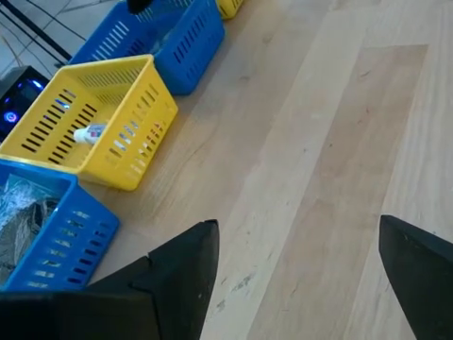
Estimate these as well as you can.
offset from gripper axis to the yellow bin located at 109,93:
left by 182 millimetres, up by 26 millimetres
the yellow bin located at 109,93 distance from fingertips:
301 millimetres
